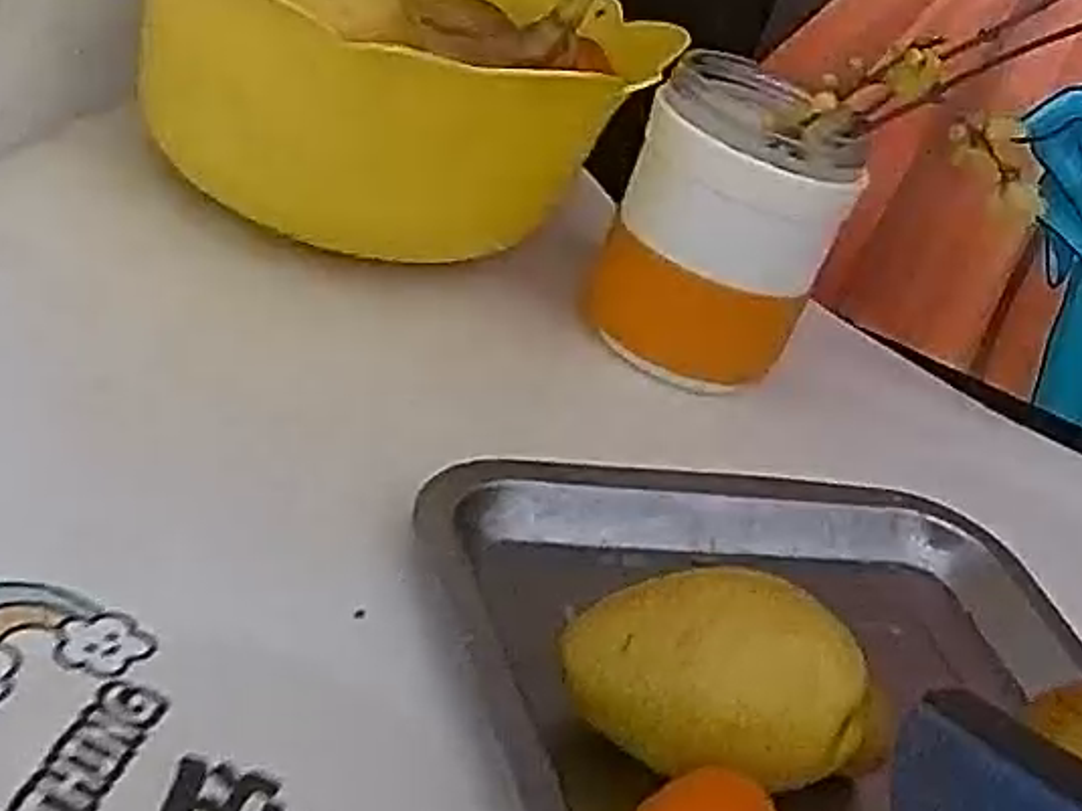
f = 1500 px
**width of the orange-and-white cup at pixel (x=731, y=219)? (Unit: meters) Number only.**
0.073

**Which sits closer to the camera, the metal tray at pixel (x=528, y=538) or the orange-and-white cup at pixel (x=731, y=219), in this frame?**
metal tray

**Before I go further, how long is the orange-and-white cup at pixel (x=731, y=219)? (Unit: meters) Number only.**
0.114

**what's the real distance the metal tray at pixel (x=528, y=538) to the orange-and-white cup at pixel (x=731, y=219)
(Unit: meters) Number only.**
0.151

